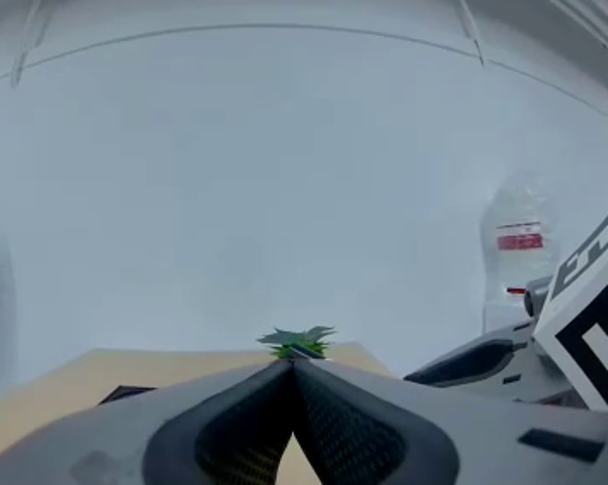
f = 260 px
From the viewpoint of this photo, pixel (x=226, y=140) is 35.0 inches away.
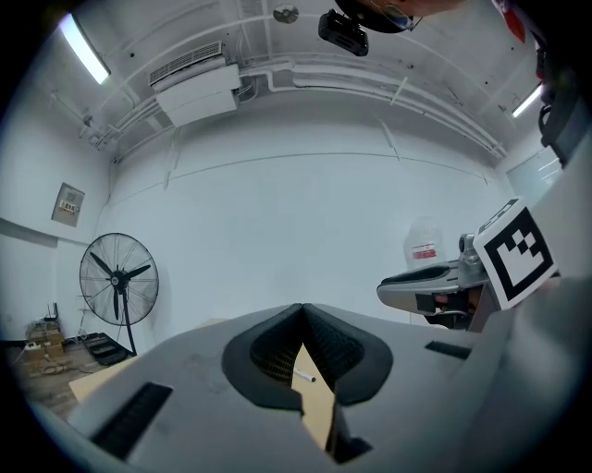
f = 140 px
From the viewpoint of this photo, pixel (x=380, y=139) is 50.8 inches away.
